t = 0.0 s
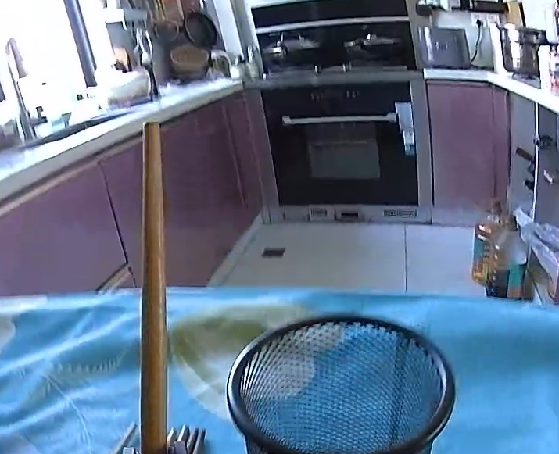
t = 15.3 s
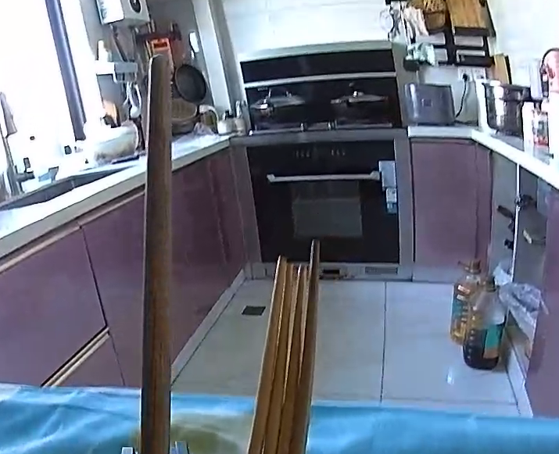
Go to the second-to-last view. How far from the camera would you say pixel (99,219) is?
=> I'd estimate 1.16 metres.
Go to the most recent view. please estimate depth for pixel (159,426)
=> 0.10 metres.
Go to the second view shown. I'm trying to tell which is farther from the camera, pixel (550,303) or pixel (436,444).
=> Looks like pixel (550,303).
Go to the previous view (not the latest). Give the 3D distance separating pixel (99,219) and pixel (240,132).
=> About 1.29 metres, straight-line.
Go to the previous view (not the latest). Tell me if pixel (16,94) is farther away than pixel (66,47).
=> no
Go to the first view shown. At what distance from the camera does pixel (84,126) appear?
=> 1.69 metres, roughly.
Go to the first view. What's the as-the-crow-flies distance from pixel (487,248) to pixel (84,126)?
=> 1.58 metres or so.
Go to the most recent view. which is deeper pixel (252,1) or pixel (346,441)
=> My answer is pixel (252,1).
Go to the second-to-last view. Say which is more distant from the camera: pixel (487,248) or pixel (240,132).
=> It would be pixel (240,132).
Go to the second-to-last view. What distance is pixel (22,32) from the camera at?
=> 1.83 metres.
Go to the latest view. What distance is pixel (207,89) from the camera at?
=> 2.89 metres or so.
